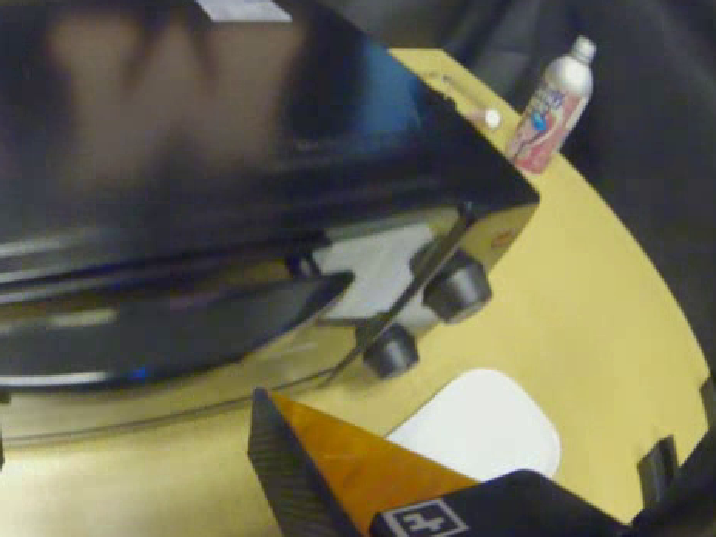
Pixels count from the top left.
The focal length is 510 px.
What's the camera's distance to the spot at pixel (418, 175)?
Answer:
Looks like 18.2 centimetres.
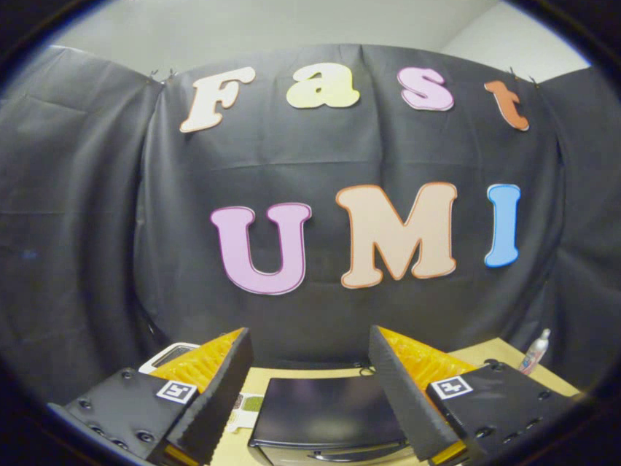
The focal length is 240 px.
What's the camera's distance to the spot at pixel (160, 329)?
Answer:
Looks like 71.9 centimetres.
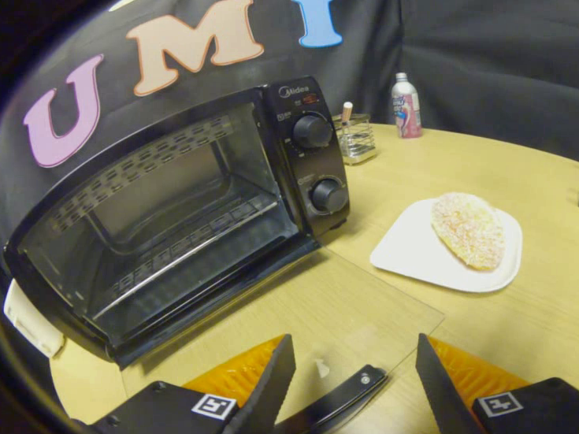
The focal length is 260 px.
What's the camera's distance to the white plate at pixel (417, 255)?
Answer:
Looks like 21.4 centimetres.
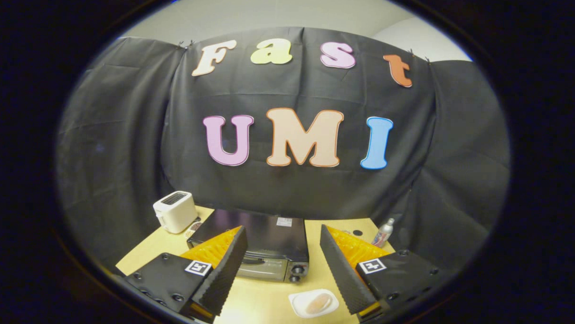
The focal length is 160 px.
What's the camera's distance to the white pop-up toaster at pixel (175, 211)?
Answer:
Looks like 51.8 centimetres.
